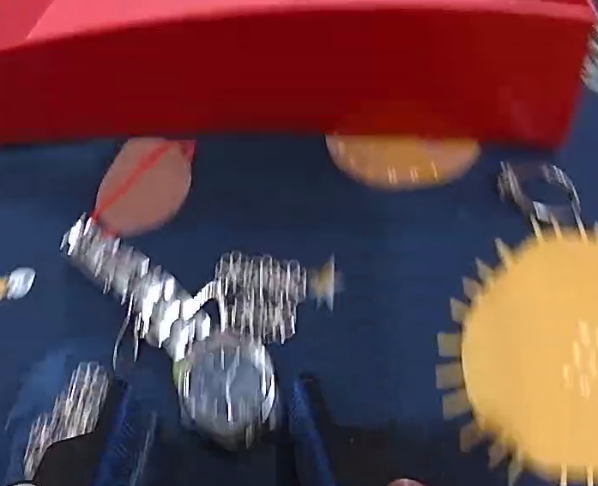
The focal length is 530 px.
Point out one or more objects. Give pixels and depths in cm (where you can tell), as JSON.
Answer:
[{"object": "red tray", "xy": [210, 100], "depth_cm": 15.7}, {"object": "small ring", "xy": [540, 191]}, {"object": "silver watch", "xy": [228, 389], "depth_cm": 11.9}]

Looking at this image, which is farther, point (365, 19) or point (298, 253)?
point (298, 253)

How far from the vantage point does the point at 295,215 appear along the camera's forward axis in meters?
0.154

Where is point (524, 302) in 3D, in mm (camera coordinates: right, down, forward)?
(59, 15, 129)

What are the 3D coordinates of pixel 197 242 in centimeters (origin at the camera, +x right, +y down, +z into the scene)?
(-3.0, 0.0, 15.5)

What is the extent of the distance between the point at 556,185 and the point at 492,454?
0.260 feet

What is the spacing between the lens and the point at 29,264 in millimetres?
161

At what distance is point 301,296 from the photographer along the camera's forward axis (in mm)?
141

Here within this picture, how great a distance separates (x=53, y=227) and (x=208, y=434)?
0.307ft

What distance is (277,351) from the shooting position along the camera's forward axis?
0.440 ft

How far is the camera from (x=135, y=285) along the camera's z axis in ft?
0.479

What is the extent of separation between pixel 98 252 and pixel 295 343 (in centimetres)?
6.8

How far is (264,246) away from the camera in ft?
0.494

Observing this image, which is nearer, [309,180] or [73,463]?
[73,463]

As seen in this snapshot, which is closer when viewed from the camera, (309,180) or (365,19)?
(365,19)

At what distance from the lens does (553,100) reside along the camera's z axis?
0.133 m

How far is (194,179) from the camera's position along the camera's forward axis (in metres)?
0.167
